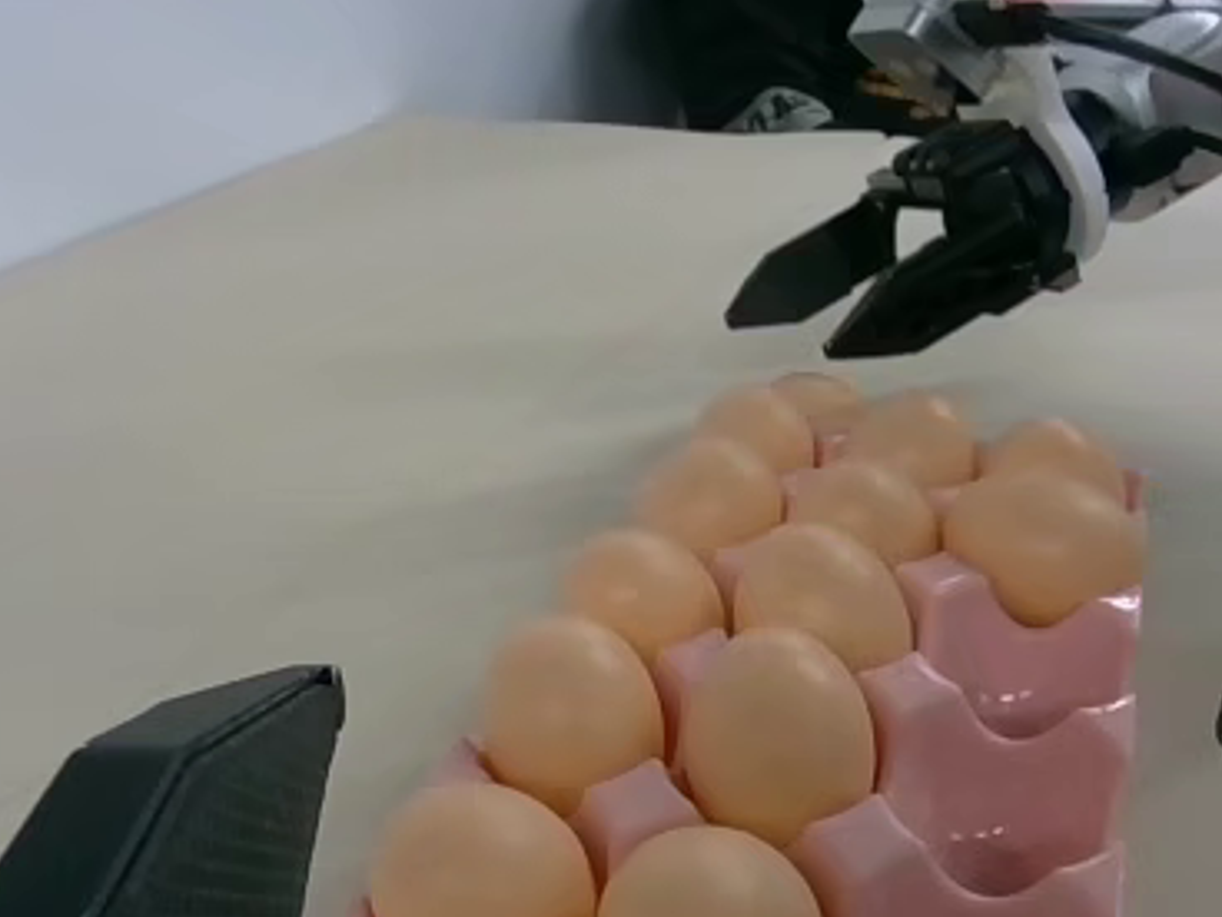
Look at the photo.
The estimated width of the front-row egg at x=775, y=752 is 38 mm.
